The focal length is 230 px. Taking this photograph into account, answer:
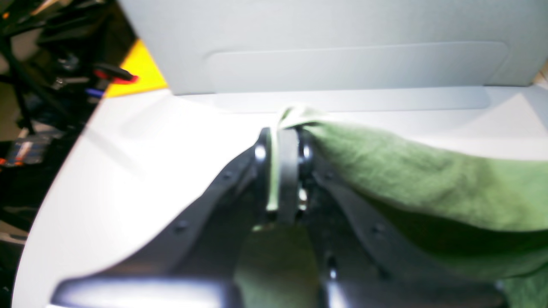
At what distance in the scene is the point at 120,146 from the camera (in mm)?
460

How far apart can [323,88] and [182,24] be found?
287 millimetres

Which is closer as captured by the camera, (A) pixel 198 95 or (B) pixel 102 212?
(B) pixel 102 212

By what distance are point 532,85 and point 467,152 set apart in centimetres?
23.9

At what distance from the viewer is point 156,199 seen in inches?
15.15

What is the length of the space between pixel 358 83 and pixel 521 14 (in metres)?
0.258

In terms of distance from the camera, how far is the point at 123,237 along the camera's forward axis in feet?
1.160

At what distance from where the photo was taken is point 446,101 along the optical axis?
443mm

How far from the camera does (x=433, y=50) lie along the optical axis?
1.338ft

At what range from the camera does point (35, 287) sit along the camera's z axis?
1.062ft

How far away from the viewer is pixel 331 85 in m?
0.481

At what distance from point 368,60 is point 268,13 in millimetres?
198

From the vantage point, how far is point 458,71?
43.6 cm

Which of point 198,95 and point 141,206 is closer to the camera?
point 141,206

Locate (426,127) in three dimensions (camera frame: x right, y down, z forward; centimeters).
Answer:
(26.4, -5.2, 41.5)

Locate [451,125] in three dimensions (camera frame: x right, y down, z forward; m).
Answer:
(0.308, -0.054, 0.412)

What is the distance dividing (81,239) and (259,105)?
1.243 ft

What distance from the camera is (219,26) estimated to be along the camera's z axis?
396 millimetres

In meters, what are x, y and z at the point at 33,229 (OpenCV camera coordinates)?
(-0.407, 0.122, 0.377)

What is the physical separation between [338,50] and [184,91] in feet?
1.105
